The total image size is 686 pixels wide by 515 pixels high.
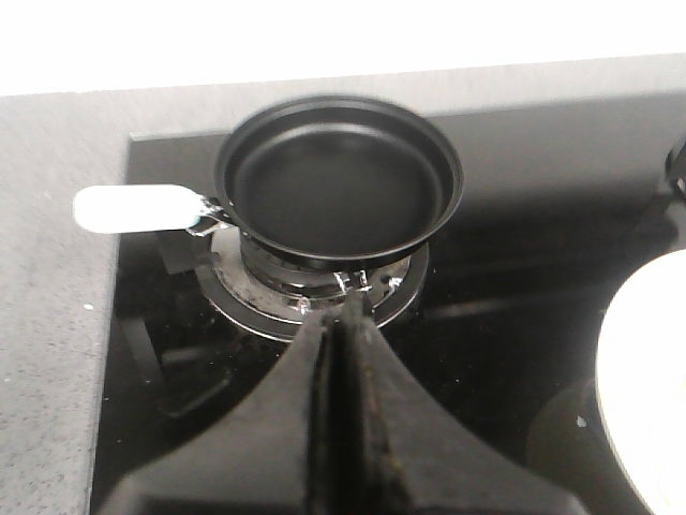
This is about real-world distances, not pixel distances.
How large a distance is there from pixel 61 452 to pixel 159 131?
0.319m

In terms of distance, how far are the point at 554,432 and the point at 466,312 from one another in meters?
0.096

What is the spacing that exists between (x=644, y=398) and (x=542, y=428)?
0.204 ft

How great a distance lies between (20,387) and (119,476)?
0.094 m

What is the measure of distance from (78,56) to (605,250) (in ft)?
1.747

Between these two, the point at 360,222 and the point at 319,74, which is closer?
the point at 360,222

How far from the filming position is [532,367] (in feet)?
1.155

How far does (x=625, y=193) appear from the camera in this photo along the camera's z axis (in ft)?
1.559

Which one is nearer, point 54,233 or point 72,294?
point 72,294

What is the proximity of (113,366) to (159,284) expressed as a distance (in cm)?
7.0

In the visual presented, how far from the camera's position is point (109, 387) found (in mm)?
328

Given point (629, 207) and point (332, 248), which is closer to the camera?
point (332, 248)

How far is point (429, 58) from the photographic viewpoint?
63.3 centimetres

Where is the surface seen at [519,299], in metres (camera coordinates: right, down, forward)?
(0.130, 0.049, 0.391)

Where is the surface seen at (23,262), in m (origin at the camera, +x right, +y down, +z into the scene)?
(-0.242, 0.022, 0.400)

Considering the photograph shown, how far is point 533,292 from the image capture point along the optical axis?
0.395 m

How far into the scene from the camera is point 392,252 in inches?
11.87

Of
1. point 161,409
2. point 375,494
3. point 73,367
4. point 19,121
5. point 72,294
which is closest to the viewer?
point 375,494

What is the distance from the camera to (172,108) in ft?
1.826

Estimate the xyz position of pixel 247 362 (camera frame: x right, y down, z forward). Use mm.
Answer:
(-64, 84, 345)

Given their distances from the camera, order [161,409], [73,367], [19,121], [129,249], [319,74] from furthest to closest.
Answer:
[319,74] > [19,121] > [129,249] > [73,367] > [161,409]

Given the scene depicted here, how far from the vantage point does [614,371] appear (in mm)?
281

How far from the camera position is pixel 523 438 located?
0.318m
